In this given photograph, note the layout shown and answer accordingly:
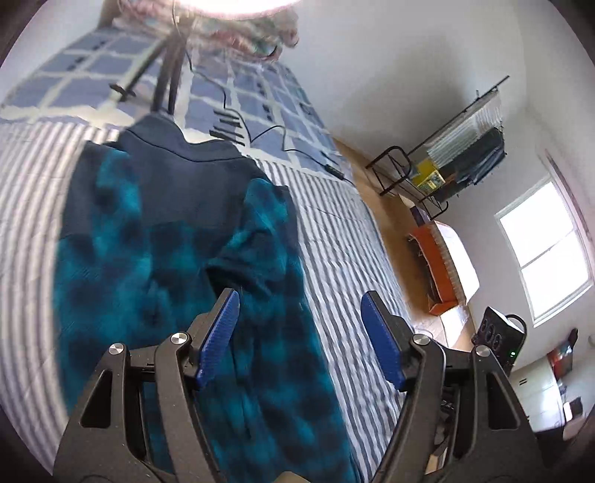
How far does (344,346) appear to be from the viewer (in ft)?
1.072

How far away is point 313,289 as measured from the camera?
350 mm

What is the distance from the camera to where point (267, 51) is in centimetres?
67.2

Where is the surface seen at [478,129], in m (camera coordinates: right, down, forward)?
(1.700, -1.030, 1.487)

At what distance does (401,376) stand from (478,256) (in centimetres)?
355.7

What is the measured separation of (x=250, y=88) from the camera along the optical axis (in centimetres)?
61.3

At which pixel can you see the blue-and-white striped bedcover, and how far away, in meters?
[335,242], 0.454 meters

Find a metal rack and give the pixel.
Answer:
[408,165]

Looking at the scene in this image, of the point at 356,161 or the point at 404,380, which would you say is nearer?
the point at 404,380

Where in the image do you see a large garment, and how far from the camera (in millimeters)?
(167,242), 210 millimeters

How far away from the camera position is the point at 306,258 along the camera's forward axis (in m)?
0.378

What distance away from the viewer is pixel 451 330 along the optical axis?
1.698 meters

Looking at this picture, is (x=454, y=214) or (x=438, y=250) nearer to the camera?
(x=438, y=250)

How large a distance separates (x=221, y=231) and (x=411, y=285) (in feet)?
5.293

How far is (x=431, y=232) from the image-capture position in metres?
1.641

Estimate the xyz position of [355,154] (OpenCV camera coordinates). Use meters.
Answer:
(0.532, -0.798, 2.029)

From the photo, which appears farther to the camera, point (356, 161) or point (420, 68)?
point (356, 161)

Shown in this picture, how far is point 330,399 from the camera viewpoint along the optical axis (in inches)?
9.02

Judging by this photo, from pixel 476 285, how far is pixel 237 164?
2.583 meters

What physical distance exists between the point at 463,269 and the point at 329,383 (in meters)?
2.041

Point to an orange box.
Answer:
[435,268]
